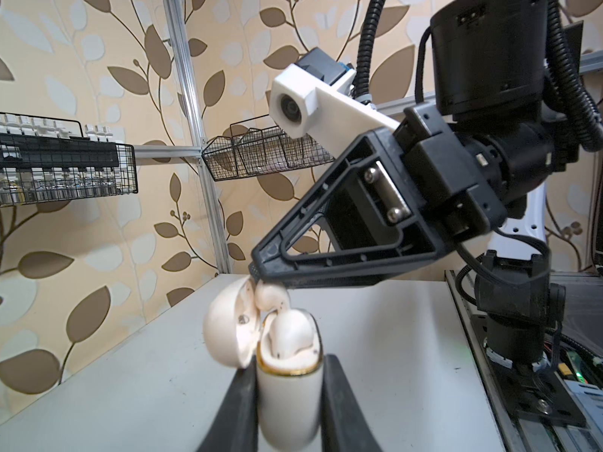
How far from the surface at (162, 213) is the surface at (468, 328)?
78.1 centimeters
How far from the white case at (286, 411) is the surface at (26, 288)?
63.9 centimeters
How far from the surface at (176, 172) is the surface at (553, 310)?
87.6 centimeters
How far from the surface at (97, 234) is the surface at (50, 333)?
20.3 centimeters
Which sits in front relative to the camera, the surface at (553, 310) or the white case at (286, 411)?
the white case at (286, 411)
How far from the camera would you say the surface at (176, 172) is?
78.2 centimeters
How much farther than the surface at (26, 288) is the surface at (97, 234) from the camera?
11.5 centimeters
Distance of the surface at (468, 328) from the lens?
46.2 centimeters
